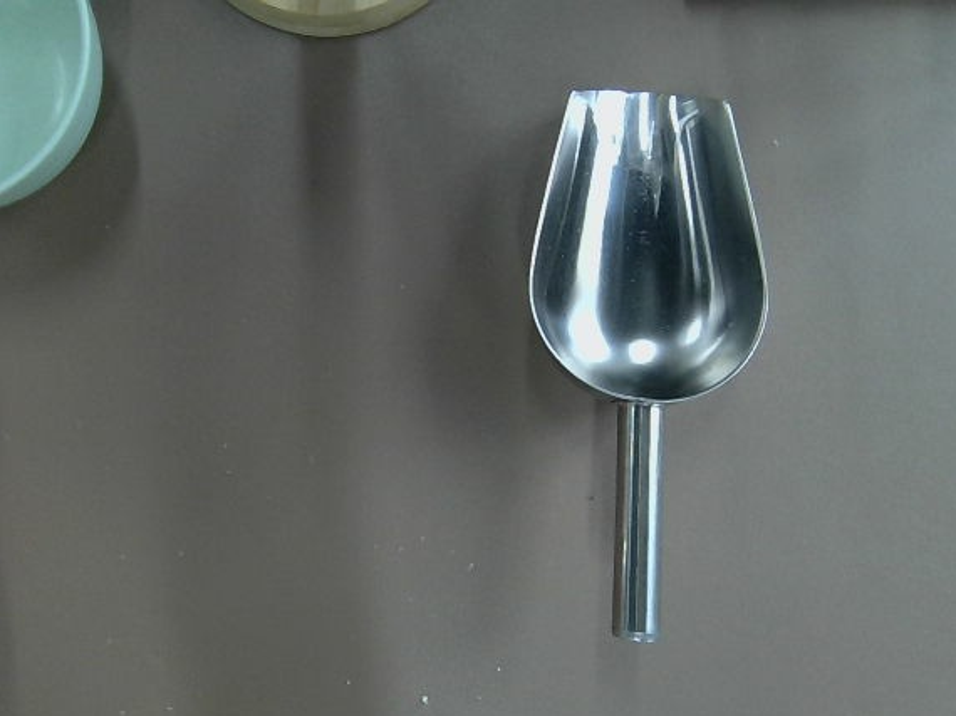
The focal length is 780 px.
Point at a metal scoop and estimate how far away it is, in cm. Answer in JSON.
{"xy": [644, 319], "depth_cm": 33.0}
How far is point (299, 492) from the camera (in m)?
0.360
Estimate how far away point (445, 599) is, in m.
0.360
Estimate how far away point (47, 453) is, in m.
0.361
